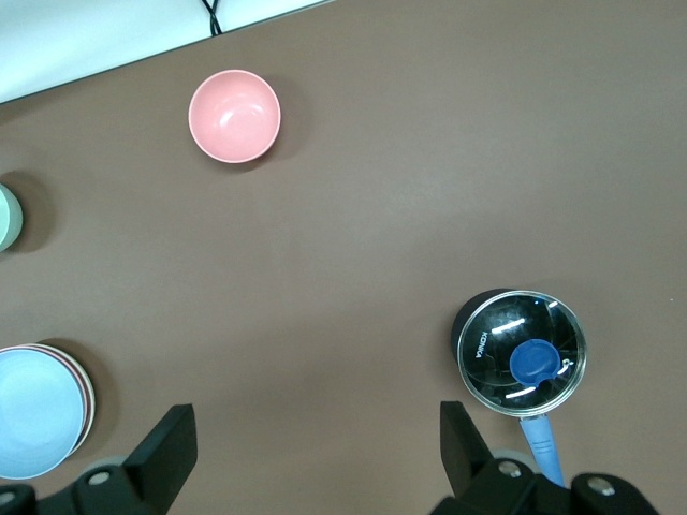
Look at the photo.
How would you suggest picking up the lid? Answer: Grip the knob and lift straight up.
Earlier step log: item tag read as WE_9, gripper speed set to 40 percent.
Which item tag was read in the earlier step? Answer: The item tag read earlier was WE_9.
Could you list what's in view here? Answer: There is a pan with a glass lid, a pink bowl, part of a mint green bowl, a stack of plates, some dark cables and the dark gripper fingers.
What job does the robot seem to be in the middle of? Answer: Probably handling or arranging kitchenware.
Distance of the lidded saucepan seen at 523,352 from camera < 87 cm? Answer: Yes
